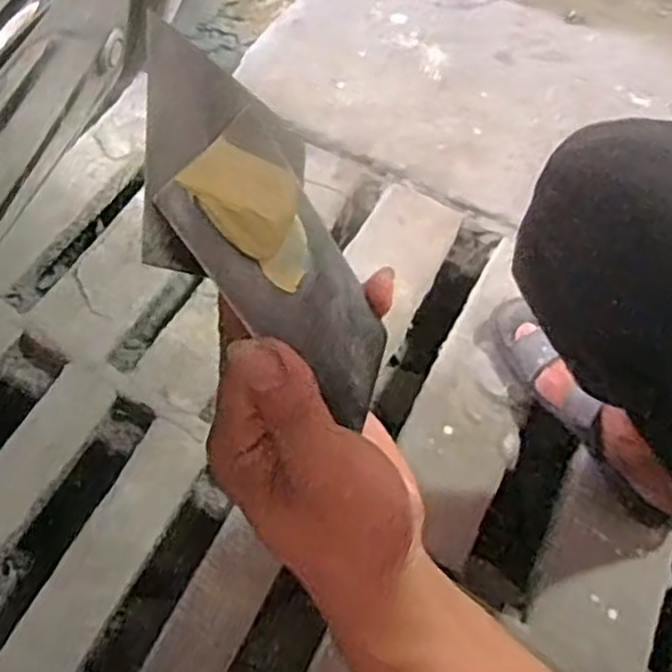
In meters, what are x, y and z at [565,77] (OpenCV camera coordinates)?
(0.337, -0.388, 1.081)

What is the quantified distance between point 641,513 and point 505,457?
0.135 meters

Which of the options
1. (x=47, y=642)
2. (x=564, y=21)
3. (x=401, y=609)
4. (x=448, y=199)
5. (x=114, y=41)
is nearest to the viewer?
(x=401, y=609)

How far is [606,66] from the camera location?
1106 millimetres

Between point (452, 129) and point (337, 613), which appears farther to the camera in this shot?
point (452, 129)

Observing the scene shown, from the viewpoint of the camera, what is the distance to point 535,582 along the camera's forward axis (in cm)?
76.9

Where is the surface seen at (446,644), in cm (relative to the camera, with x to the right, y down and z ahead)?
(3.8, 10.9, 29.2)

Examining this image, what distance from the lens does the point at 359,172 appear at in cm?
96.4

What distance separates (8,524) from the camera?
0.736 meters

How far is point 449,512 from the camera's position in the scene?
778mm

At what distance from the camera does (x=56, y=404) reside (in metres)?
0.787

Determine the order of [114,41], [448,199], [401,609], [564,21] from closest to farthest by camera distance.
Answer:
1. [401,609]
2. [114,41]
3. [448,199]
4. [564,21]

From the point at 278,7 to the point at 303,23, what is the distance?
1.246 ft

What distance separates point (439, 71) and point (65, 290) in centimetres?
62.9

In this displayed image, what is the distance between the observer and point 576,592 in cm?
76.8

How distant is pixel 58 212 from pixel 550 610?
0.699 metres

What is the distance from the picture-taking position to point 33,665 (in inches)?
28.48

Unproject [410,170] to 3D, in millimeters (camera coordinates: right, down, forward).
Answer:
(97, -222, 962)

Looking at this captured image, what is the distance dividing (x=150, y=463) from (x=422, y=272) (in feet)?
1.276

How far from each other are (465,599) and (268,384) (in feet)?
0.438

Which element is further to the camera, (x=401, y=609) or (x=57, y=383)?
(x=57, y=383)

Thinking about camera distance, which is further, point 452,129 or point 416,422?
point 452,129

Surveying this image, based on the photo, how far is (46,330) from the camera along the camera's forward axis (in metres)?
0.795
